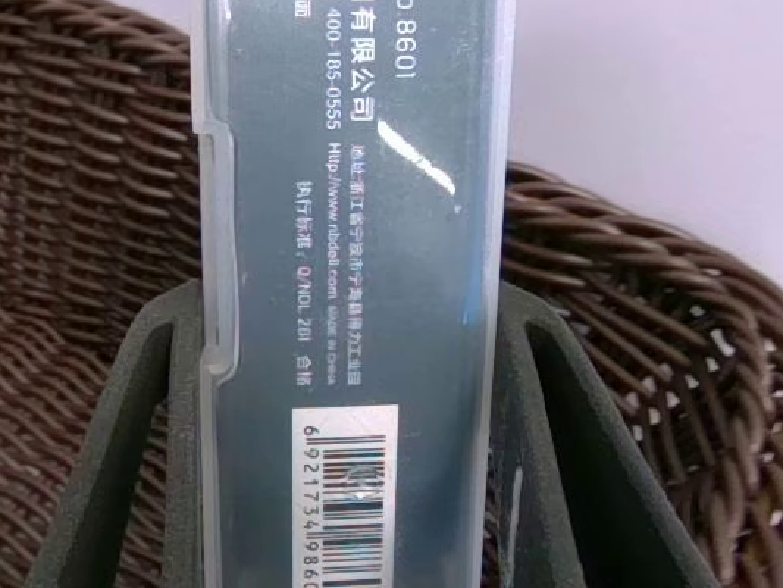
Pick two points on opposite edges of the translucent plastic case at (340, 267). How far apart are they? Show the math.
True size ≈ 4.3 cm
Edge pixels: (206, 262), (496, 273)
Size in the image = sqrt((496 - 206)^2 + (273 - 262)^2) = 290 px
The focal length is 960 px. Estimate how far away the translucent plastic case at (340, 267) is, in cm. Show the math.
Distance from the camera = focal length * true size / size in the image = 960 * 4.3 / 290 = 14.2 cm
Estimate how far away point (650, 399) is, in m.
0.20
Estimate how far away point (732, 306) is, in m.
0.20
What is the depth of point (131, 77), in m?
0.25
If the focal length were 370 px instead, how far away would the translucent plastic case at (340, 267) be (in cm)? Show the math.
Distance from the camera = focal length * true size / size in the image = 370 * 4.3 / 290 = 5.5 cm
